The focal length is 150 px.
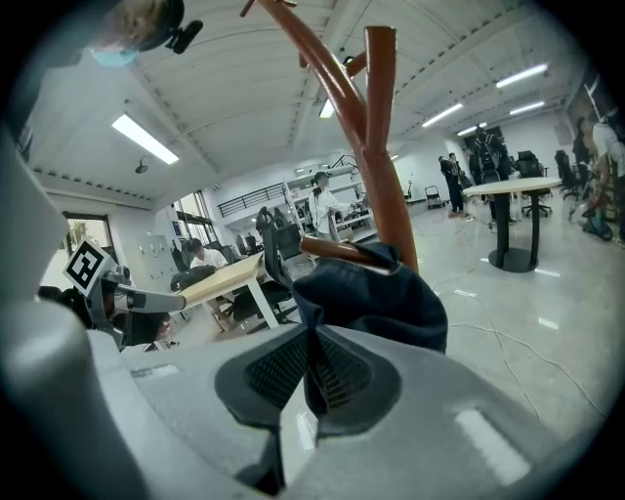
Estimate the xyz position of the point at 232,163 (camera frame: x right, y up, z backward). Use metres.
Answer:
(-1.870, 2.064, -2.843)

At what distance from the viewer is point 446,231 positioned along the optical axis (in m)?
2.112

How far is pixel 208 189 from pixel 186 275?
475.4 centimetres

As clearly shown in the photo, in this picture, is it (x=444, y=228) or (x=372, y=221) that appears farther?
(x=372, y=221)

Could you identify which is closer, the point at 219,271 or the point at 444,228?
the point at 219,271

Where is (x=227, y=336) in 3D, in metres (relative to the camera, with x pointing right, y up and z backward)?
(-1.041, -0.995, -1.479)

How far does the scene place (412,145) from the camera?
3718mm

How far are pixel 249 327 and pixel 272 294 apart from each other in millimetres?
751

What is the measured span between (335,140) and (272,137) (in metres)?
1.783

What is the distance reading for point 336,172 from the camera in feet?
10.449

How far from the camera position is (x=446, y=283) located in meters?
1.062

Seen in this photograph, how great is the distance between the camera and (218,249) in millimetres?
2012

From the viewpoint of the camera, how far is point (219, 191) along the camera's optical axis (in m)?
4.483

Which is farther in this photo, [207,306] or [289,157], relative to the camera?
[289,157]

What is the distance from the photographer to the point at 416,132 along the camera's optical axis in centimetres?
325.5

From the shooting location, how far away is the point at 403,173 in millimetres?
4448

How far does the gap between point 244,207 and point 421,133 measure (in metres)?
6.408
